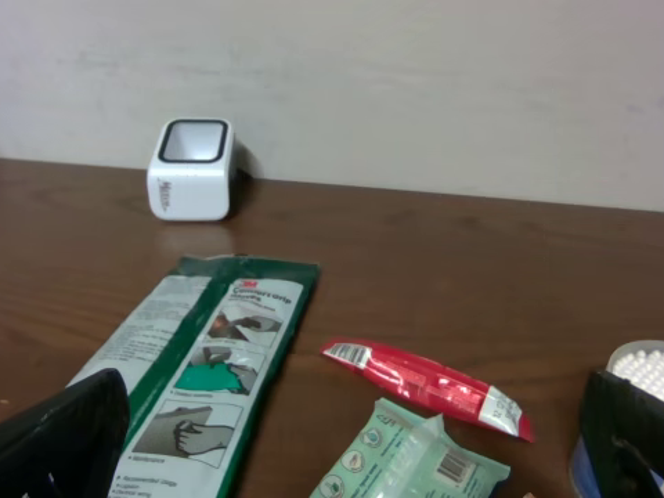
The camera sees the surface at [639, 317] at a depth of 39 centimeters.
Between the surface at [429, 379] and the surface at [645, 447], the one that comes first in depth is the surface at [645, 447].
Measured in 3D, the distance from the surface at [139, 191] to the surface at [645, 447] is 60 centimeters.
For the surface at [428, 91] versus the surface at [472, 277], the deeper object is the surface at [428, 91].
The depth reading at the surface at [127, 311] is 38 centimeters.
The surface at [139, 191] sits 58 centimeters from the camera.
